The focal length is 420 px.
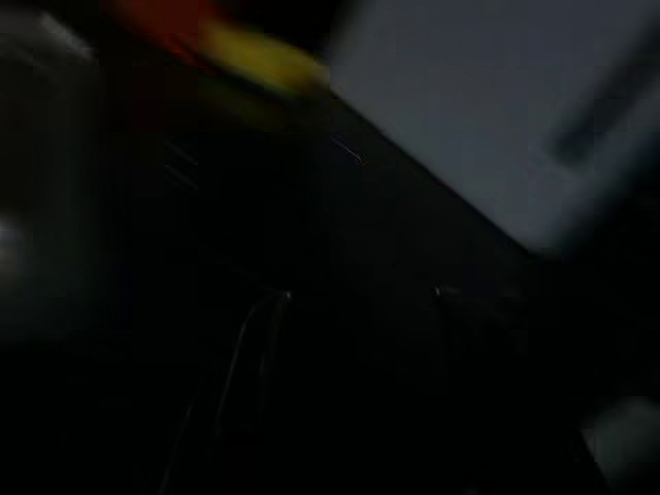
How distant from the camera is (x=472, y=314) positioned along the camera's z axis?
0.094m

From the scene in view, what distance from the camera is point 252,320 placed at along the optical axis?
0.090 m

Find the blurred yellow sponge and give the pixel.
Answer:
(264,58)
